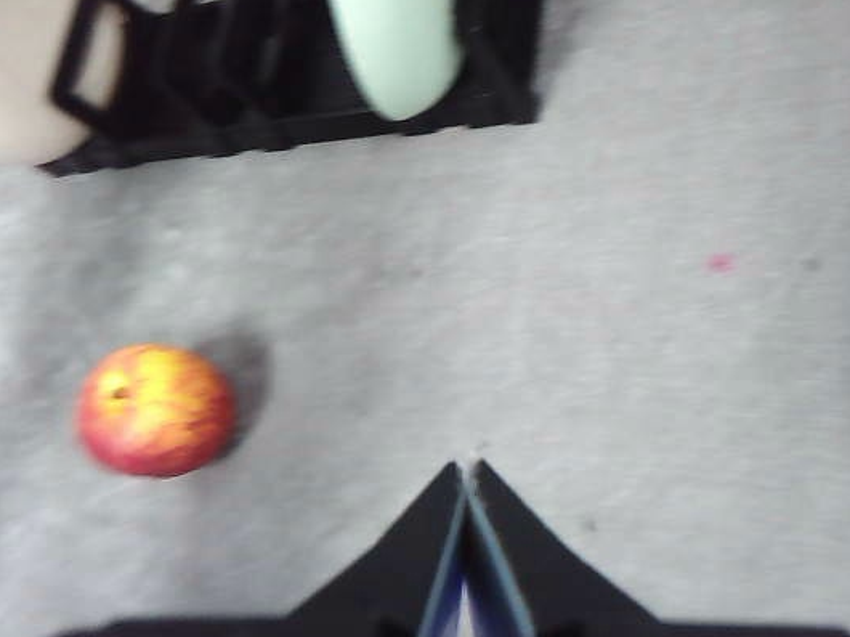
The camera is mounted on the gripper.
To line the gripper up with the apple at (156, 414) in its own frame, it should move 6.3 in left and 3.9 in down.
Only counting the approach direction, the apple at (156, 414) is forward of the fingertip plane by 8.6 in.
